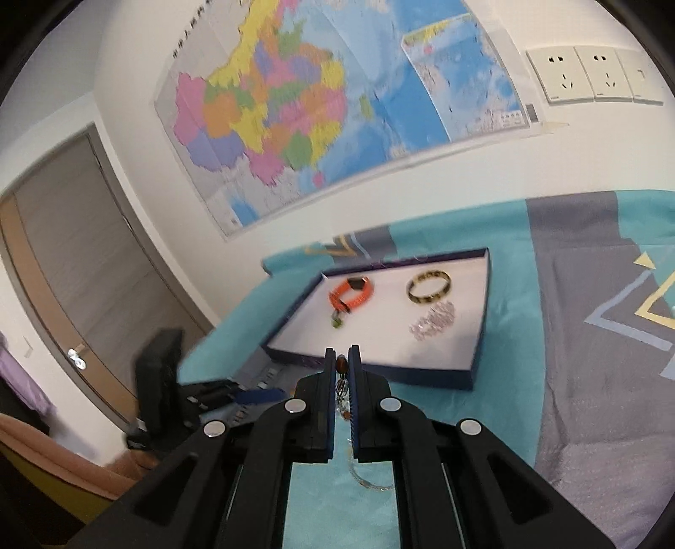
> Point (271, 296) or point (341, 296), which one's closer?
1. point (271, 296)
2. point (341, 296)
2. point (341, 296)
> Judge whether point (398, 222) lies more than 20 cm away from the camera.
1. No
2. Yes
2. Yes
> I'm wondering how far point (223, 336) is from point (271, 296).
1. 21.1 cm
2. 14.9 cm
2. 14.9 cm
